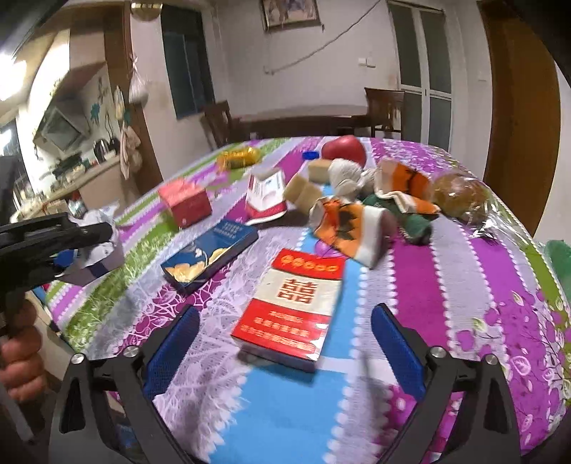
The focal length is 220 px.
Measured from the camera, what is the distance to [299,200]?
239mm

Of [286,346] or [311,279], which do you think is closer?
[286,346]

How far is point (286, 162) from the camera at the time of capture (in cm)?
50.1

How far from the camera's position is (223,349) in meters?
0.14

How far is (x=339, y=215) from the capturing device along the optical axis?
0.682ft

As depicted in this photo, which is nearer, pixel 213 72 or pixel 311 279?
pixel 311 279

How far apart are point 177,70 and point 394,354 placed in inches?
94.20

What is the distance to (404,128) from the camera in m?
1.98

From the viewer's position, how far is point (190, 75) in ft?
5.26

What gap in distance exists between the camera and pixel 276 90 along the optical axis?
2.05m

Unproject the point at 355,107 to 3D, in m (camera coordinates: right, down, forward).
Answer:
(0.655, -1.248, 1.659)

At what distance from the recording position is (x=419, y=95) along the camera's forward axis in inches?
65.71

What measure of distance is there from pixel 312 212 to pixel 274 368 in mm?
158

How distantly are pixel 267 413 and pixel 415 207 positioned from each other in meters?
0.23

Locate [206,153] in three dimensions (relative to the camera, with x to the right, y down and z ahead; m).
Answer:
(-0.793, -0.916, 1.995)

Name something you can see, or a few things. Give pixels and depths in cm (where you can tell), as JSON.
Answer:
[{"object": "green bin", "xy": [560, 257]}, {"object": "blue box", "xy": [211, 253], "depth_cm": 20.2}]

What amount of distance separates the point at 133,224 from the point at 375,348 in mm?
391

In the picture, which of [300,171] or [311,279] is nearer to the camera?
[311,279]
